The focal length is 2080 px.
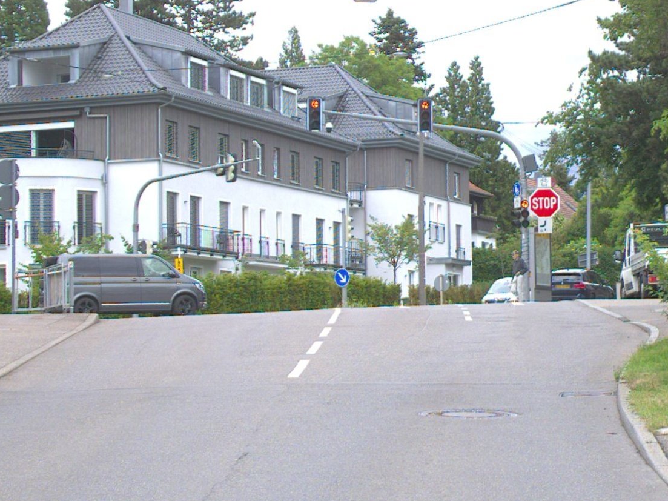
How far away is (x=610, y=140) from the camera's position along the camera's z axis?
71886 millimetres

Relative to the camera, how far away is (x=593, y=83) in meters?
72.4

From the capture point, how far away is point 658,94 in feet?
224

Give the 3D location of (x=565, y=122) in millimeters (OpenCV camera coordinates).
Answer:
(8045, -4424, 71738)

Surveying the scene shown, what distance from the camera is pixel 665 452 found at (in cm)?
1401

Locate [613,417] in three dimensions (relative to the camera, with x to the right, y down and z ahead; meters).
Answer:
(2.33, 1.39, 17.22)

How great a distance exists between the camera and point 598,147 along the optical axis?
71.9 m

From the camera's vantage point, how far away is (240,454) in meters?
14.6

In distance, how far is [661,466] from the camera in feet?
45.1

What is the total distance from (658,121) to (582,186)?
9727 mm

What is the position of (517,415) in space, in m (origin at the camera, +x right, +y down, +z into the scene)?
(1.56, 1.40, 17.60)

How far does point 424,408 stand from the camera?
18.3 m

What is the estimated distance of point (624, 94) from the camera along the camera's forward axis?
229 ft
